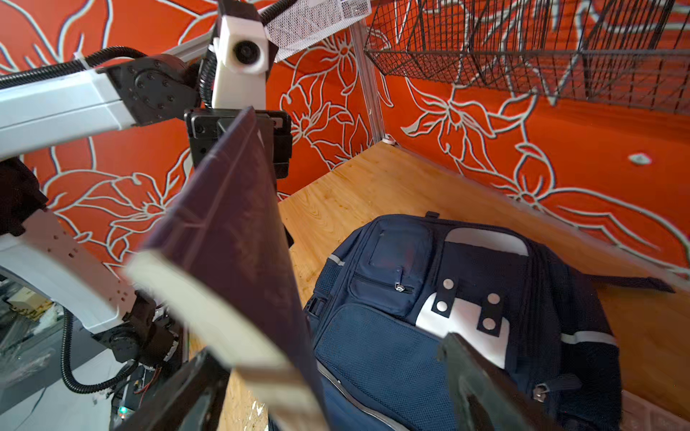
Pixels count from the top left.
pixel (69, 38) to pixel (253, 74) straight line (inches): 22
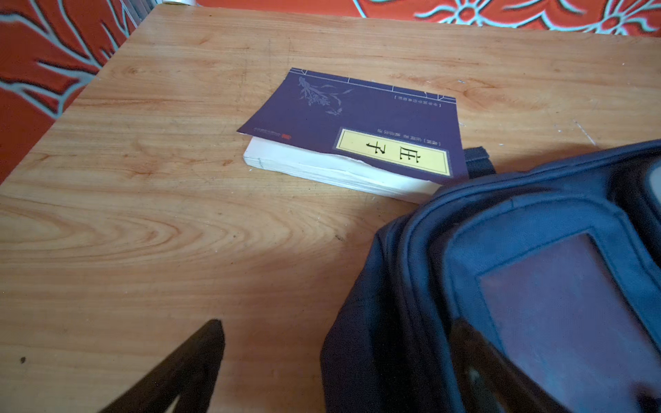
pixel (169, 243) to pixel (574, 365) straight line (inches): 10
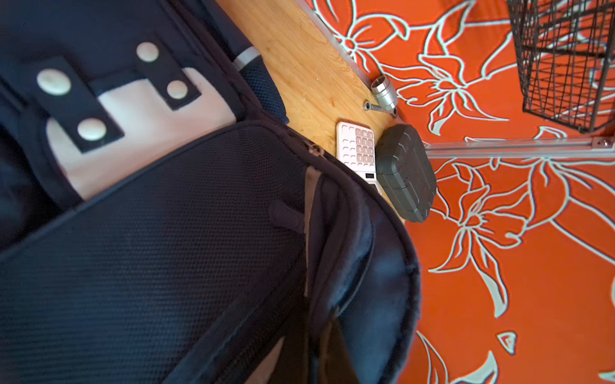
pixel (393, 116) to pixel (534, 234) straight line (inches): 17
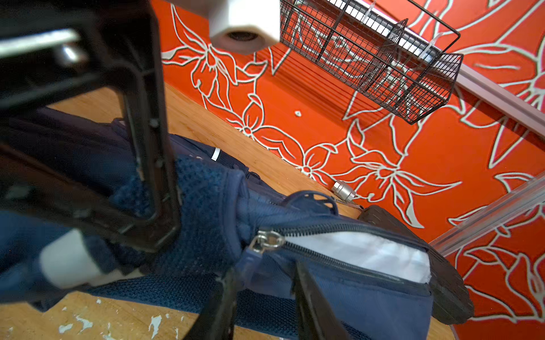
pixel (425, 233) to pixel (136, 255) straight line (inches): 31
